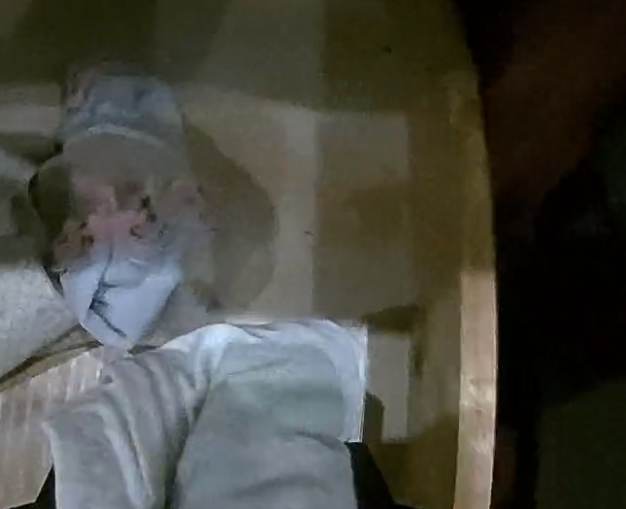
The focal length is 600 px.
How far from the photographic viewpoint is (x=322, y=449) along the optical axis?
0.328ft

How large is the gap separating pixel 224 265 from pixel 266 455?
0.130 meters

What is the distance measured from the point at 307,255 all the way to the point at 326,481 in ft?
0.442

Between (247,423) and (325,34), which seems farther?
(325,34)

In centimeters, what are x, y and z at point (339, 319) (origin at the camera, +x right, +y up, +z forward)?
(1.0, -2.3, 21.7)

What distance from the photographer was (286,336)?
0.120m

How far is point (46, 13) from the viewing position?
25.6cm

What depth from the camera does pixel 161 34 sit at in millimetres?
253

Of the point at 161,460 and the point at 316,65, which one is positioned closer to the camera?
the point at 161,460

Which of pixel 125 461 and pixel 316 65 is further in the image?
pixel 316 65

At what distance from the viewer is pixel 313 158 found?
0.237 metres

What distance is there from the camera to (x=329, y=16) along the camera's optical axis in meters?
0.259

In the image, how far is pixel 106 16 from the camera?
0.256 m

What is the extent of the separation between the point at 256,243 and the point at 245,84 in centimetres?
7.1

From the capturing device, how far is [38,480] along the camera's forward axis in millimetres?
191

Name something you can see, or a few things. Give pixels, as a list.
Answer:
- open drawer (472, 325)

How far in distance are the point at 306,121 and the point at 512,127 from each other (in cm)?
9.0

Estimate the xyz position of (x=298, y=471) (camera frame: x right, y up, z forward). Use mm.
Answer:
(-2, -36, 95)
